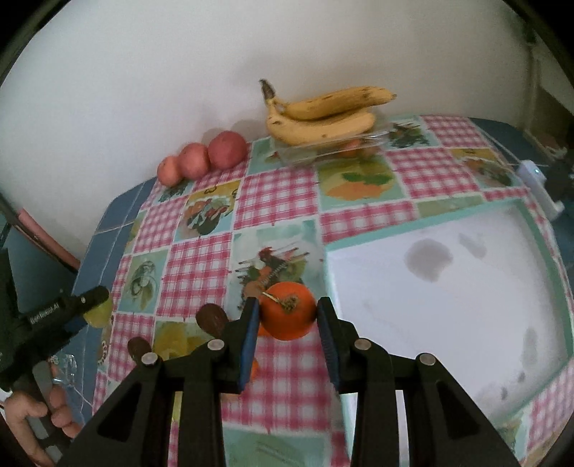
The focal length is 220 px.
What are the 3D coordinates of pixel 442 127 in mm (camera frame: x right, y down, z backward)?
(316, -241, -311)

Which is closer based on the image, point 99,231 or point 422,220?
point 422,220

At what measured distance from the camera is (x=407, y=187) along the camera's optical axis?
25.8 cm

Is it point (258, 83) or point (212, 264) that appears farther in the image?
point (258, 83)

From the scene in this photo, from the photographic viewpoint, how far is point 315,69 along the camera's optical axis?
0.316 meters

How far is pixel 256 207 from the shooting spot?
31.9 cm

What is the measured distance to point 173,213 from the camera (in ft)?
1.269

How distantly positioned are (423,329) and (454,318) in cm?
3.7

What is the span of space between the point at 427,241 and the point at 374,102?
0.226m

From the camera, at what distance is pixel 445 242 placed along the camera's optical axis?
8.15 inches

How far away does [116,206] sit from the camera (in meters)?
0.545

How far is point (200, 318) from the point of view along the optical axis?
22.6 centimetres

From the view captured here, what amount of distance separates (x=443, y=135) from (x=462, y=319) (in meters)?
0.343

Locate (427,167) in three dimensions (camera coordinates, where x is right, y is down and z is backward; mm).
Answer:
(212, -119, -267)

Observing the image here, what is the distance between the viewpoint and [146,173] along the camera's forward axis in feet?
1.716

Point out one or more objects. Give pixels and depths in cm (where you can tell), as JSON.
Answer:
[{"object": "tabletop", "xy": [276, 194], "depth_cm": 32.2}, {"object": "clear container", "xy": [333, 149]}, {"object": "tangerine", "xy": [287, 314], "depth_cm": 11.2}, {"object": "tray", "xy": [448, 287], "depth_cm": 18.3}]

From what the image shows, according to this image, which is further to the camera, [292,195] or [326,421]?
[292,195]

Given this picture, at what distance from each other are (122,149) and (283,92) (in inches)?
18.48
